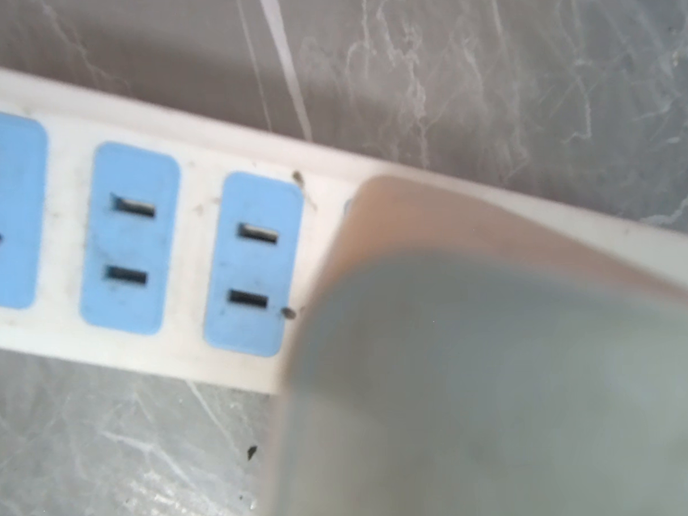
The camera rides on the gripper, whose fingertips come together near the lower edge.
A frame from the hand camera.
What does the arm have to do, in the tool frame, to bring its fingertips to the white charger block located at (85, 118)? Left 2.7 in, up 3.2 in, forward 1.0 in
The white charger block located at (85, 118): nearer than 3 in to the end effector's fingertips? Nope
